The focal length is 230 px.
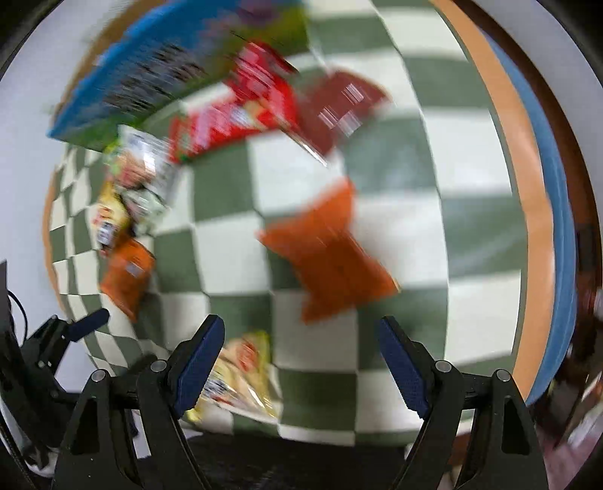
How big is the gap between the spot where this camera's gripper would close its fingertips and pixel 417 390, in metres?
0.077

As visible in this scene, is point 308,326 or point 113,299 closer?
point 308,326

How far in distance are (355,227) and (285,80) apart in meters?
0.161

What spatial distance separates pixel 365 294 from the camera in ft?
0.615

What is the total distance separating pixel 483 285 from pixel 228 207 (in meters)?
0.249

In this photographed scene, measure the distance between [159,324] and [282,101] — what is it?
30.0cm

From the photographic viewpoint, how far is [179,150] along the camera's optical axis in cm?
21.5

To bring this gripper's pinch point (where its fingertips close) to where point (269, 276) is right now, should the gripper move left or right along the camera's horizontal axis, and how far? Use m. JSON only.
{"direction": "left", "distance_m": 0.029}

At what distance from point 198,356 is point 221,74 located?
0.259 meters

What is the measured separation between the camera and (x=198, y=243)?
230 millimetres

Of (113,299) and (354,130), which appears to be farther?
(113,299)

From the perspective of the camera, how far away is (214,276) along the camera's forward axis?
0.754ft

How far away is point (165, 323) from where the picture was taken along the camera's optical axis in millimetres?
256

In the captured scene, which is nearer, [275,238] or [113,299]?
[275,238]

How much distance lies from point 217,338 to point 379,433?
0.739ft

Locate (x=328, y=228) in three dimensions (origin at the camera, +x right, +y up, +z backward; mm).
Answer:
(24, 22, -190)

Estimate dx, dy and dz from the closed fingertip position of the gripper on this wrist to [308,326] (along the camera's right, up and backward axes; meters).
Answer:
(0.007, -0.029, -0.078)

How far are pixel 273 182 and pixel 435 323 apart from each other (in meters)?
0.193

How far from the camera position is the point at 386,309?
188 millimetres

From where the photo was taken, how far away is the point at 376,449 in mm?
193

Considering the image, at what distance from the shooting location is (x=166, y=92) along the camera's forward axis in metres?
0.184

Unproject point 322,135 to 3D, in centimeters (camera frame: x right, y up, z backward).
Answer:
(2.0, 10.4, -18.4)

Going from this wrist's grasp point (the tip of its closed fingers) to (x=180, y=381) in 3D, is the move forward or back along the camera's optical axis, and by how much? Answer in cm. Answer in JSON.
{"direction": "back", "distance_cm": 6.5}

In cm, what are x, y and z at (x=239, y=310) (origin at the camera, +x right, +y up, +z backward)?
(-6.1, -5.6, -22.5)

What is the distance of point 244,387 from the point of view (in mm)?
221
